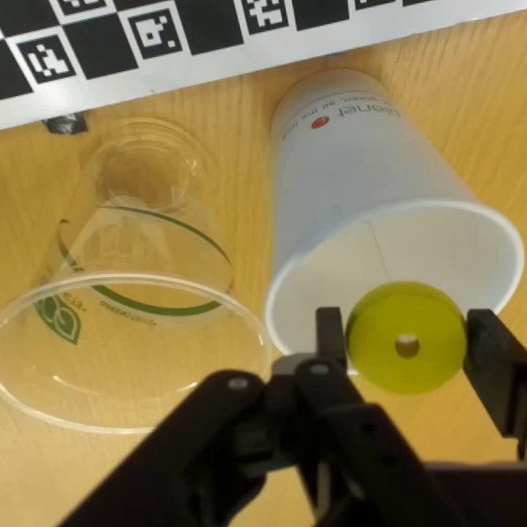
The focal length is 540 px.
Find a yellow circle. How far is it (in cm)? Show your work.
Pixel: (407, 370)
Edge pixels: (406, 281), (406, 395)
Size in pixels = 395 - 281 = 114 px
Actual size ≈ 3.5 cm
Distance = focal length × actual size / size in pixels = 540 × 3.5 / 114 = 16.6 cm
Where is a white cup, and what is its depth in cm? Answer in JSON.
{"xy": [342, 154], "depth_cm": 17.9}
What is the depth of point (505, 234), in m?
0.165
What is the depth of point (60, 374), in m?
0.207
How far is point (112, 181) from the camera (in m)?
0.233
